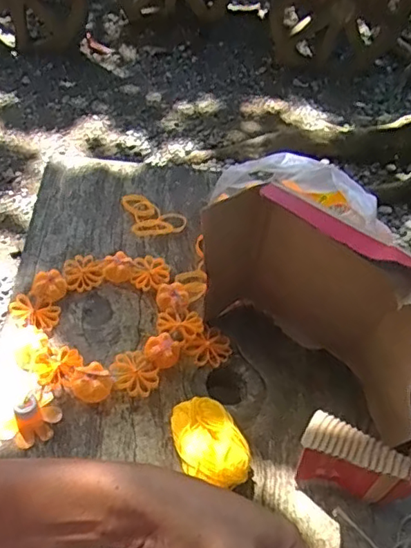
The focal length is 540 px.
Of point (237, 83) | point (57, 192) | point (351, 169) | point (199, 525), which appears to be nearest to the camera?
point (199, 525)

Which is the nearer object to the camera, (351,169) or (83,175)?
(83,175)

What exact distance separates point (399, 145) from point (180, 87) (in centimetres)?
107.9

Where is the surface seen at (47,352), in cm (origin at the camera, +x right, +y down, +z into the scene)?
(-21.2, 10.5, 70.5)

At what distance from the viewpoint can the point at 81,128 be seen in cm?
239.7

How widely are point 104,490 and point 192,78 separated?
2.740m

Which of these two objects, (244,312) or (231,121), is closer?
(244,312)

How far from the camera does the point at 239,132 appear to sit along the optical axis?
96.51 inches

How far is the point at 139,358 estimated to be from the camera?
0.711 m

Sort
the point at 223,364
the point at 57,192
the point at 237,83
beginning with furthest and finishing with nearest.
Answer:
the point at 237,83 → the point at 57,192 → the point at 223,364

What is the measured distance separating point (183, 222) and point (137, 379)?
13.00 inches

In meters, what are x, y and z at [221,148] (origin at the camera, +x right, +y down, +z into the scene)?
(0.065, -0.546, 2.354)

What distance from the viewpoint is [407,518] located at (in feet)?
2.113

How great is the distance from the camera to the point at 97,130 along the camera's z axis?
7.865ft

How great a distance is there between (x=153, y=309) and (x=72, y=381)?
0.567 feet

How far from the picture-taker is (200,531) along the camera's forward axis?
252mm

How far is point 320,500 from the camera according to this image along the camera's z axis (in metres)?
0.648

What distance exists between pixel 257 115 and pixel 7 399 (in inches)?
86.00

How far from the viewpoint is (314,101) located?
9.106 ft

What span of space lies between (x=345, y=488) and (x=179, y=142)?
1.951 m

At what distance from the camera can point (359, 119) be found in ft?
8.647

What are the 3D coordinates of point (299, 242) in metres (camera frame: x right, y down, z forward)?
(0.118, -0.040, 0.698)
